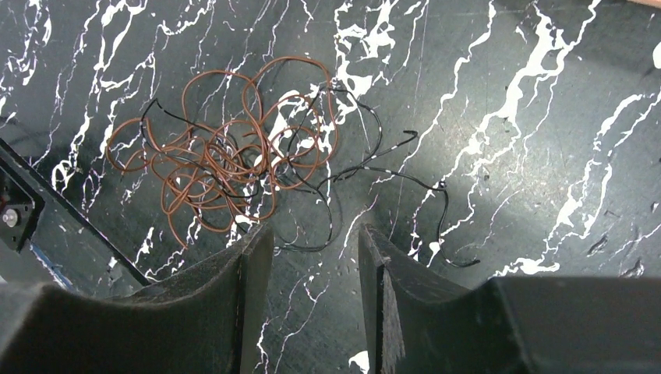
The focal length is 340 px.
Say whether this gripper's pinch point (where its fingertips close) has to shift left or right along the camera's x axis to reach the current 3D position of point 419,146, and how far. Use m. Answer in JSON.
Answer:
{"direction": "right", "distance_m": 0.067}

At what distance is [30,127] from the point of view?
1.190ft

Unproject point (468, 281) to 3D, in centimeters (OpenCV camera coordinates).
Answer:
(8.8, 5.9, 21.6)

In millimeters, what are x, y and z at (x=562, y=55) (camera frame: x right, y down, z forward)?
(136, -79, 197)

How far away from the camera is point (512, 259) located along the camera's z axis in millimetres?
208

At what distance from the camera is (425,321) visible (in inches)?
1.89

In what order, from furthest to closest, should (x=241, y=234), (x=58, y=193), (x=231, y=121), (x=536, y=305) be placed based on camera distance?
(x=58, y=193), (x=241, y=234), (x=231, y=121), (x=536, y=305)

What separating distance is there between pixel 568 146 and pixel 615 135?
2.3 centimetres

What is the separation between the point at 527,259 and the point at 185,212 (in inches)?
10.35

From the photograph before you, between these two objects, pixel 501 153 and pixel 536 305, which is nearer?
pixel 536 305

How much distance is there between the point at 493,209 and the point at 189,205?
0.237 metres

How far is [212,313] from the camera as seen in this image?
0.072m

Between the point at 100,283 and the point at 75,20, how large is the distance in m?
0.264

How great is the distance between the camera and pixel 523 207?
0.672 ft

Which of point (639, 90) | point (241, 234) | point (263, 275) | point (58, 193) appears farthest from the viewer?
point (58, 193)

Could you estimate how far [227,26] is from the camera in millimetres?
275

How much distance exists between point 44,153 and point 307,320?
1.092ft

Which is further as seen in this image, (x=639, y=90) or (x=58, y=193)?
(x=58, y=193)

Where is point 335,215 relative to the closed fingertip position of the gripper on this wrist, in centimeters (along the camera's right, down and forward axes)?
(1.1, 0.0, 9.7)

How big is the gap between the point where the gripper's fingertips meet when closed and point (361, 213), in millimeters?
95

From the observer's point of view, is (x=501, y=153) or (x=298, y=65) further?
(x=298, y=65)

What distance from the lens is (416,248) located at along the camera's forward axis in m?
0.227

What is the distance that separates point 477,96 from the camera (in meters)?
0.213

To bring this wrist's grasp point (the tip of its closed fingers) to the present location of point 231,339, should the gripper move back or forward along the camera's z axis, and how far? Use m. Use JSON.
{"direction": "back", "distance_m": 0.064}

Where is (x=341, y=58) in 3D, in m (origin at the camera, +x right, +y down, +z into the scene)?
(0.007, -0.095, 0.242)

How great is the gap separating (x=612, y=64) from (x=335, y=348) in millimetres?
251

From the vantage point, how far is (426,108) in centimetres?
22.3
